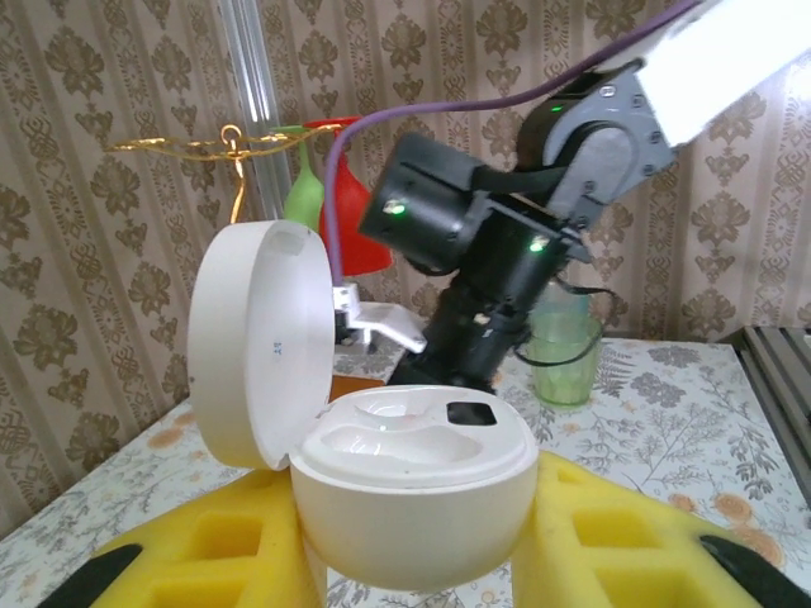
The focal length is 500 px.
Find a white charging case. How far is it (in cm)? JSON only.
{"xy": [412, 500], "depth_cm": 6.1}
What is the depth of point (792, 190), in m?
0.613
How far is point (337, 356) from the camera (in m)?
0.758
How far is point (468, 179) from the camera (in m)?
0.282
